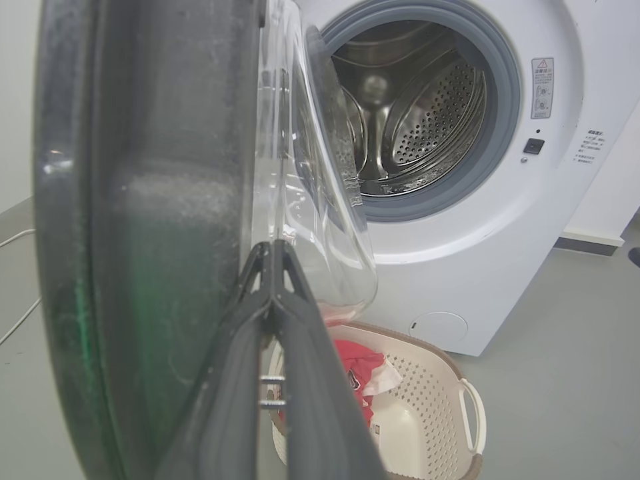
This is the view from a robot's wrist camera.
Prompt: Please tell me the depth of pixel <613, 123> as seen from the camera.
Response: roughly 18.7 inches

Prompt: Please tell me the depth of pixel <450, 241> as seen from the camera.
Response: roughly 24.3 inches

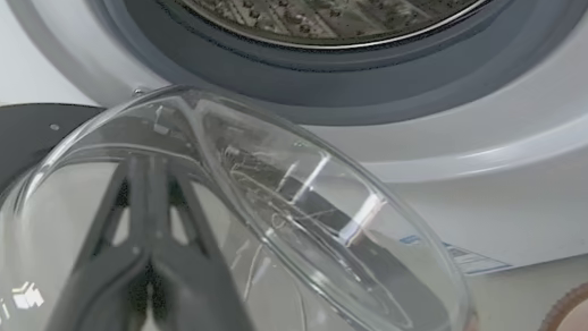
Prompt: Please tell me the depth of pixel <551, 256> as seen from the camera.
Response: roughly 28.2 inches

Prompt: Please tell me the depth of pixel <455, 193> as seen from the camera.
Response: roughly 23.9 inches

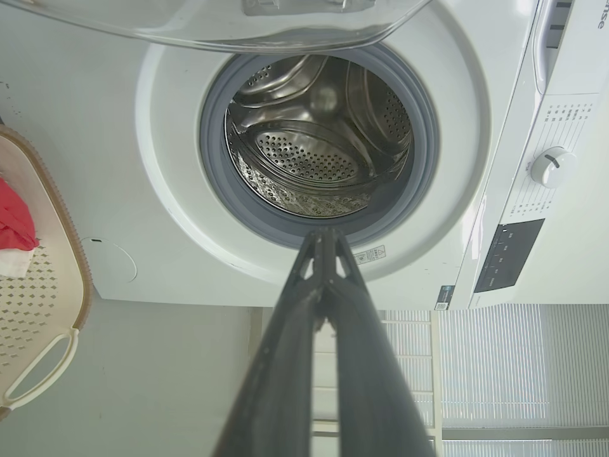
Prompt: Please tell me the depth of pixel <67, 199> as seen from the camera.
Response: roughly 20.9 inches

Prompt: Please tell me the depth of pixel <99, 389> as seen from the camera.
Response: roughly 28.1 inches

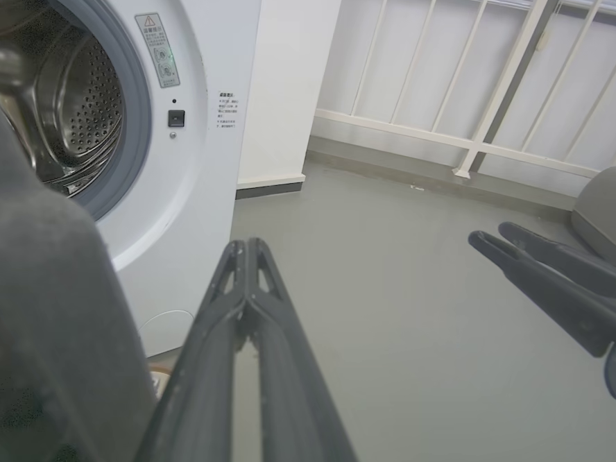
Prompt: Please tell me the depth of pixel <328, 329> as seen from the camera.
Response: roughly 32.9 inches

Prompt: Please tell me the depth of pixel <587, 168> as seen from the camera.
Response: roughly 66.1 inches

